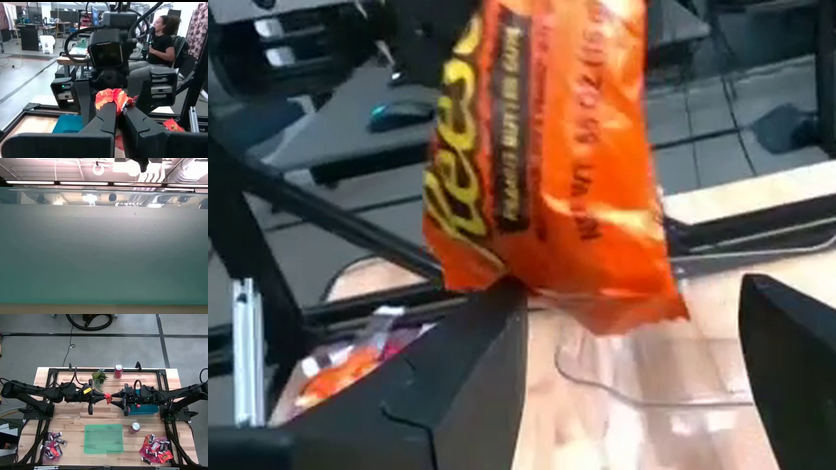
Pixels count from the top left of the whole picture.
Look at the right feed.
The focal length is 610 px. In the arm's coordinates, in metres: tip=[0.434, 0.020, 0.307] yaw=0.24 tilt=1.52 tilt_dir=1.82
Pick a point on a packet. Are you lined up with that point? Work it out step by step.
Packet: pixel (543, 121)
Where the gripper would land if lowered vertically: (644, 299)
Gap right in the picture ≈ -0.010 m
Gap up in the picture ≈ -0.003 m
Picture right, in the arm's axes = (cos(yaw), sin(yaw)) = (cos(0.24), sin(0.24)) = (0.971, 0.238)
Picture up, in the arm's axes = (-sin(yaw), cos(yaw)) = (-0.238, 0.971)
Move = gap right · picture right + gap up · picture up = -0.010 · (0.971, 0.238) + (-0.003) · (-0.238, 0.971) = (-0.009, -0.005) m
Target = tip + move = (0.434, 0.020) + (-0.009, -0.005) = (0.425, 0.015) m
Length of the move = √((-0.009)² + (-0.005)²) = 0.010 m
Lined up (within 0.02 m)? 0.010 < 0.02, so yes
